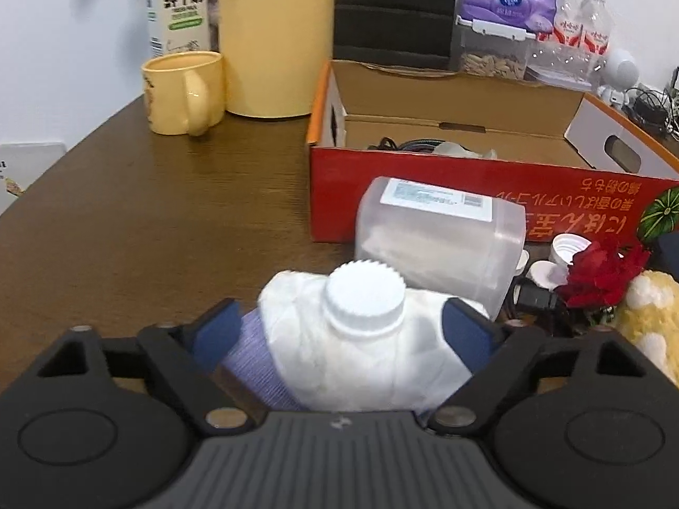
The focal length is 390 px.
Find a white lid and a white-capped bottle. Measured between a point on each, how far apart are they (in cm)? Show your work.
White lid: at (364, 293), depth ≈ 17.5 cm
White-capped bottle: at (596, 19), depth ≈ 53.0 cm
Difference across the image ≈ 58.1 cm
Depth difference = 53.0 − 17.5 = 35.5 cm
Distance = √(difference across the image² + depth difference²) = √(58.1² + 35.5²) = 68.1 cm
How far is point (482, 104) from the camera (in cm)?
42.9
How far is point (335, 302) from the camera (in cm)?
17.2
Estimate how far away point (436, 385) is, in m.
0.155
